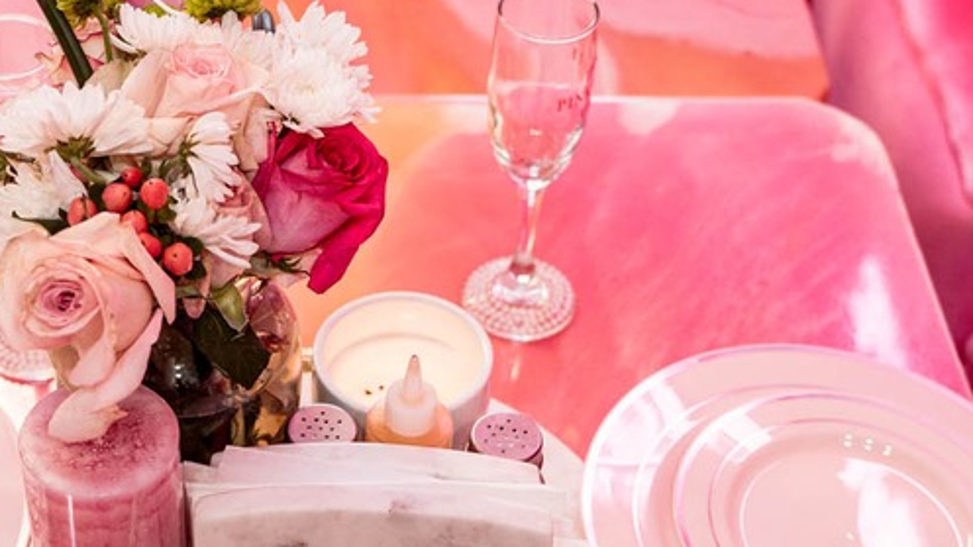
Verify: the lit candle near <389, 349> has smaller depth from the camera than the pink rose near <85, 314>.
No.
Work out which of the dining table near <607, 222> and the floral arrangement is closer to the camera. Answer in a sentence.
That's the floral arrangement.
How far does the camera sit from pixel <736, 312>? Answer in a sentence.
It's 1.51 meters away.
